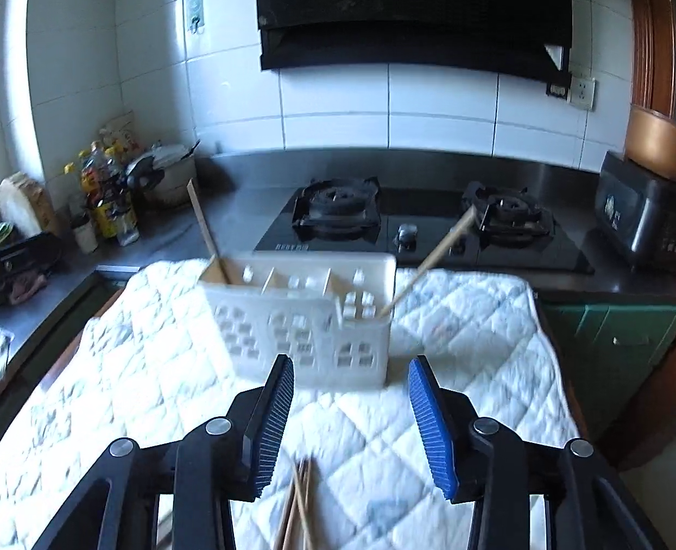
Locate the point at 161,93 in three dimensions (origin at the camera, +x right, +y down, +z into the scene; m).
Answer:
(-0.631, -0.646, 0.942)

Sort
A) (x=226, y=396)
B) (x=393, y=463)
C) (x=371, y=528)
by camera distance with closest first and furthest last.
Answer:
(x=371, y=528)
(x=393, y=463)
(x=226, y=396)

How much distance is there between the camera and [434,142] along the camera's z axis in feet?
3.066

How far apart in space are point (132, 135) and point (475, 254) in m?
1.238

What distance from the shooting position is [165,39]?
2.719ft

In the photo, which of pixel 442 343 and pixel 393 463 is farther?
pixel 442 343

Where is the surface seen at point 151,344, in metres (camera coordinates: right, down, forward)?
(-0.280, 0.103, 0.439)

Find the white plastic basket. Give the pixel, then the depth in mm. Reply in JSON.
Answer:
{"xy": [306, 339], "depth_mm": 326}

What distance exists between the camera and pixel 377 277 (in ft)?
1.122

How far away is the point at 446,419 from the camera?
8.1 centimetres

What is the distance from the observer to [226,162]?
1036mm

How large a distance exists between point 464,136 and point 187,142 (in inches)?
36.68

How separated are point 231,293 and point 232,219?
0.598 meters

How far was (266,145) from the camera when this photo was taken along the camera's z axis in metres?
1.021

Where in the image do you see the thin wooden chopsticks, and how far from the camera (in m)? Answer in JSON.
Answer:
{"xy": [305, 524], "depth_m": 0.233}

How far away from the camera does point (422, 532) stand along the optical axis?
0.734 feet

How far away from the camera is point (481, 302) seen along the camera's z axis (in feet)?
1.574

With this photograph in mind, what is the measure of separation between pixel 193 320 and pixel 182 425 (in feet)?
0.626

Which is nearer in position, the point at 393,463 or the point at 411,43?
the point at 393,463
